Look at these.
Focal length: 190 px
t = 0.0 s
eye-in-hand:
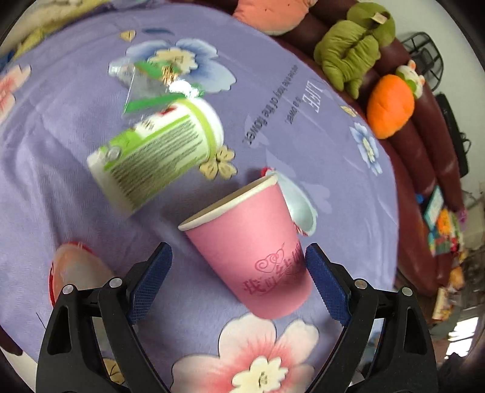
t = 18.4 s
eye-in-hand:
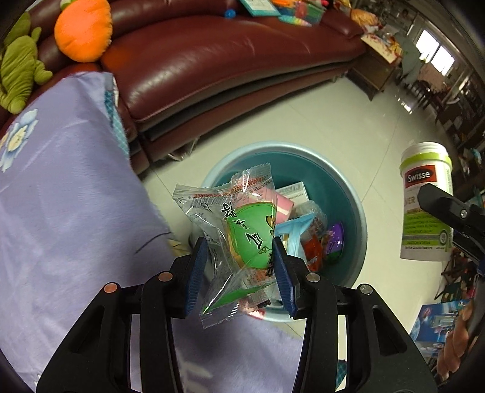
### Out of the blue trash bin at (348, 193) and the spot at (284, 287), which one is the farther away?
The blue trash bin at (348, 193)

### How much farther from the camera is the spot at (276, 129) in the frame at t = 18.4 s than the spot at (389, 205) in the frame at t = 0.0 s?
52.7 cm

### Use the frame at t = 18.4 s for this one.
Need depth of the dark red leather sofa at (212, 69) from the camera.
Around 38.8 cm

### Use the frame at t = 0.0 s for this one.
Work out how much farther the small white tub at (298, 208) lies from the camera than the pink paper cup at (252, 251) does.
Around 7.5 cm

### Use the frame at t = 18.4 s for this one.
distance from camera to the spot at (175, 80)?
Around 35.0 cm

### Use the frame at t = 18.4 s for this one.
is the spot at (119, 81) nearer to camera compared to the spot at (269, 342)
No

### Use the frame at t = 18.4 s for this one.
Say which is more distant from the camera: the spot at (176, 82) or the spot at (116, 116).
The spot at (176, 82)

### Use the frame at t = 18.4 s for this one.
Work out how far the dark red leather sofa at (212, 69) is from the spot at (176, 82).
Around 10.3 cm

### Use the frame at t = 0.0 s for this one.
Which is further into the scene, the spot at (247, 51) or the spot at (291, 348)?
The spot at (247, 51)

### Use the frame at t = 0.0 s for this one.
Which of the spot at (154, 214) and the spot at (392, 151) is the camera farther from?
The spot at (392, 151)

